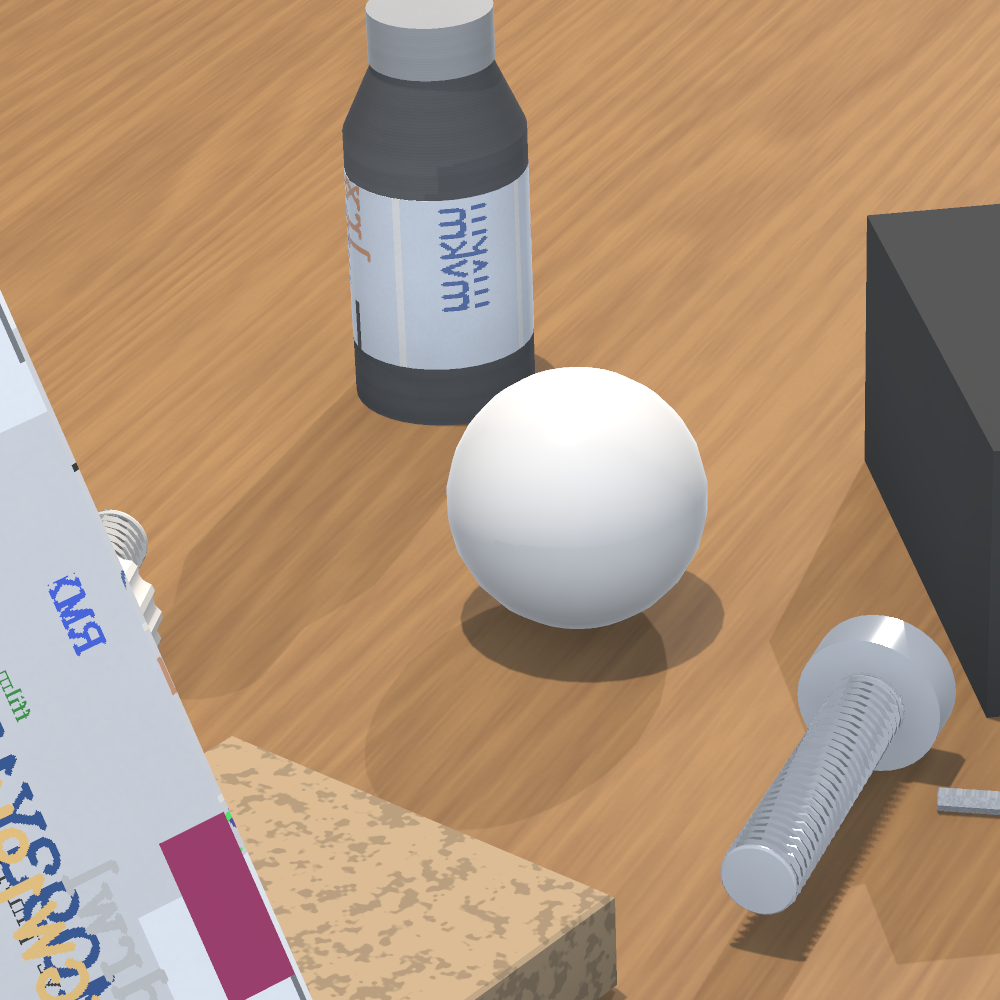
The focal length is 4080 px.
Q1. How wide must the gripper open to fit around the ball at [577, 497] (centimeters)? Just the number.
A1. 5.6

Q2. Tell me which of the bottle at [437, 215] and the bolt at [852, 733] sits nearer to the lens.
A2. bolt

